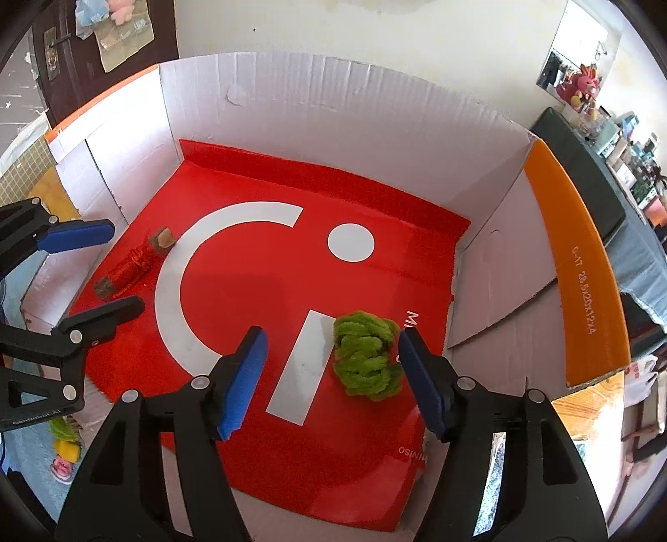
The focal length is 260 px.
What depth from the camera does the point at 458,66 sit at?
0.656 meters

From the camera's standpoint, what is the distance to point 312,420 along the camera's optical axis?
120 mm

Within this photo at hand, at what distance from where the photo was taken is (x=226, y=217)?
181 mm

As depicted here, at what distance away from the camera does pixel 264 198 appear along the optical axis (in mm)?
193

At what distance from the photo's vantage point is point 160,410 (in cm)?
6.3

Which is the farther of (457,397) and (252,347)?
(252,347)

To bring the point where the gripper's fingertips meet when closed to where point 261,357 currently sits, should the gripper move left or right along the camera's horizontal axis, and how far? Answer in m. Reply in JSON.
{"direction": "left", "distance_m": 0.034}

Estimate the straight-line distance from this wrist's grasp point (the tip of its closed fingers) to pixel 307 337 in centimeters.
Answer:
2.1

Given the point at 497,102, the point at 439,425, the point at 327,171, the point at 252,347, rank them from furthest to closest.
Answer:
the point at 497,102 → the point at 327,171 → the point at 252,347 → the point at 439,425

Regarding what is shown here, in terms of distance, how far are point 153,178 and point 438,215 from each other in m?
0.256

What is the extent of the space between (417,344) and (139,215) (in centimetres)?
23.1

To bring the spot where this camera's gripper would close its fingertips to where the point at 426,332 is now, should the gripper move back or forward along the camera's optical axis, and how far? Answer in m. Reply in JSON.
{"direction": "forward", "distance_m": 0.021}

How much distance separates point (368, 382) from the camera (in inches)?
4.78

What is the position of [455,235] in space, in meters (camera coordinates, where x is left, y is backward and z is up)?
(-0.097, -0.184, 0.023)

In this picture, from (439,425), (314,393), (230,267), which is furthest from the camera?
(230,267)

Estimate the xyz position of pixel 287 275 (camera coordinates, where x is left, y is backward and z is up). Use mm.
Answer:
(28, -162, -6)

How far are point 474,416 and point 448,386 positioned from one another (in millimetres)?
17

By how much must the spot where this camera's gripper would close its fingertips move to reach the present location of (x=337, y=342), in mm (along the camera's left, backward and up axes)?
(-2, -9, -6)

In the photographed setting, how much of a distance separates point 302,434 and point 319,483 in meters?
0.031

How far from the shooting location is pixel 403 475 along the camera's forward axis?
10.5 centimetres

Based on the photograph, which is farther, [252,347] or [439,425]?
[252,347]

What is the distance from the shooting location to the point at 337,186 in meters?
0.190

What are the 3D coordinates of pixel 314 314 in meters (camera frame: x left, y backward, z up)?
(0.010, -0.150, -0.029)

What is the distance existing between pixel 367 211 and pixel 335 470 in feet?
0.577

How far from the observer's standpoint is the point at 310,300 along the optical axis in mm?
154

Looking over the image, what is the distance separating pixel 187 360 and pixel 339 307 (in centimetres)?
9.9

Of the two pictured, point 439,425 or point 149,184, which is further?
point 149,184
